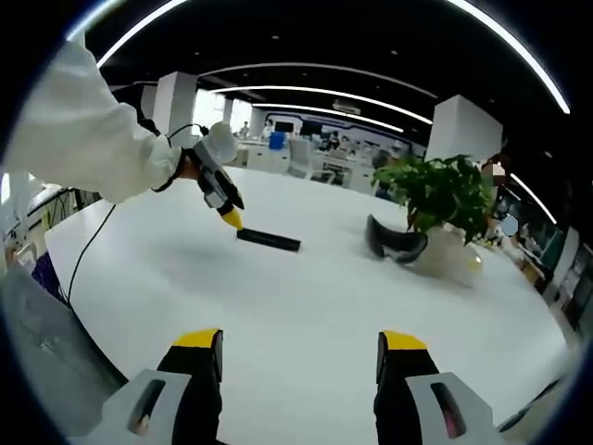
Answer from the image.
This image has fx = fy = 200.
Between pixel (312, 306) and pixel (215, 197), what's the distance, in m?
0.250 m

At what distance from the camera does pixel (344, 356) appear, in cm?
22.1 cm

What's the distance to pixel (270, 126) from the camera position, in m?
5.049 m

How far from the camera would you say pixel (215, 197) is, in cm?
32.4 cm

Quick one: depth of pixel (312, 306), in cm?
29.6 cm

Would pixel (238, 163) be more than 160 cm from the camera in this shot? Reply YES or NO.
YES

